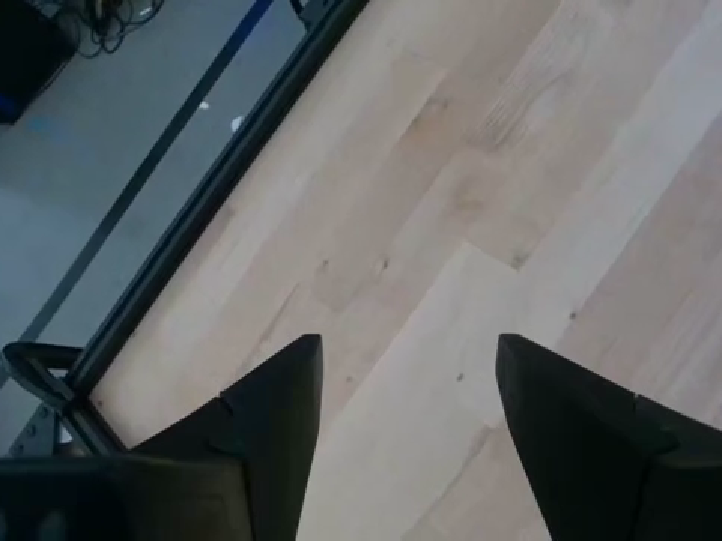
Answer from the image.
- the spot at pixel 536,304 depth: 328mm
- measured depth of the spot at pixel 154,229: 1635mm
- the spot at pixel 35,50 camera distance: 2017mm
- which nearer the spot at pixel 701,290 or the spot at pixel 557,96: the spot at pixel 701,290
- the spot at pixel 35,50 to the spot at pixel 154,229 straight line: 1078mm
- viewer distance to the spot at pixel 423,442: 333mm
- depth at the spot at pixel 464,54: 396mm
